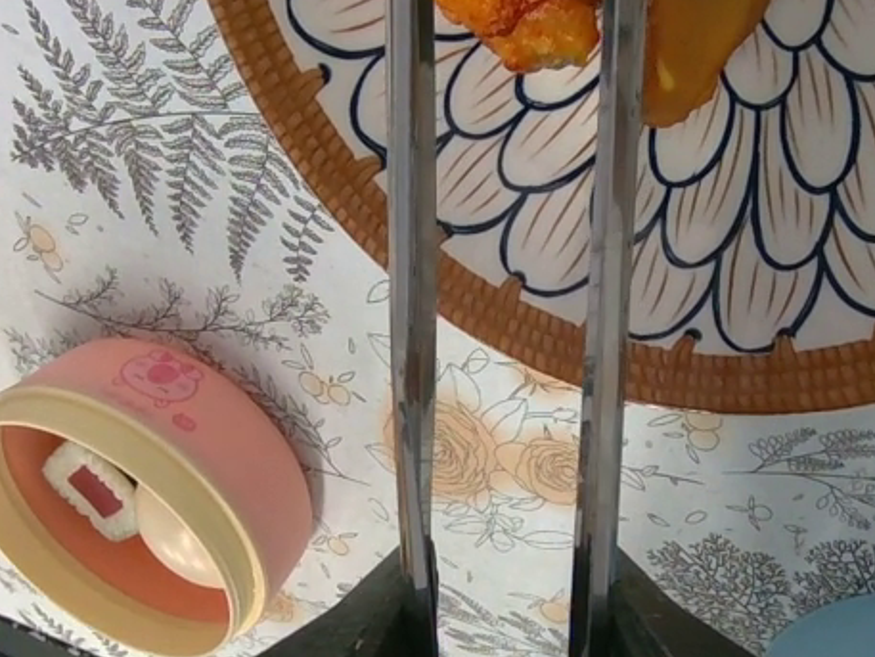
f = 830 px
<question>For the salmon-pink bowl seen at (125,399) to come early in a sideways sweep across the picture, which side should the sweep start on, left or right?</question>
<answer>Left</answer>
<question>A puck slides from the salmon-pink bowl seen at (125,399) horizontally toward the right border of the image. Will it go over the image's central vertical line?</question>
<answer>Yes</answer>
